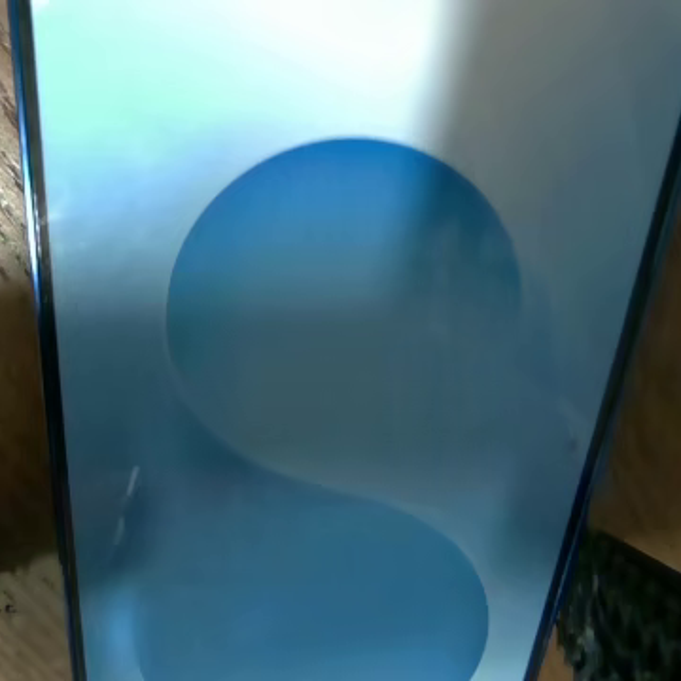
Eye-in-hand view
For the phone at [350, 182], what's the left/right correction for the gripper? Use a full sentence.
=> I need to move sideways to line up with the phone at [350, 182], and the move is 1.1 cm right.
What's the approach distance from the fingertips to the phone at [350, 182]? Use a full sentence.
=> The phone at [350, 182] lies ahead of the gripper tips, along the gripper axis, by 0.6 cm.
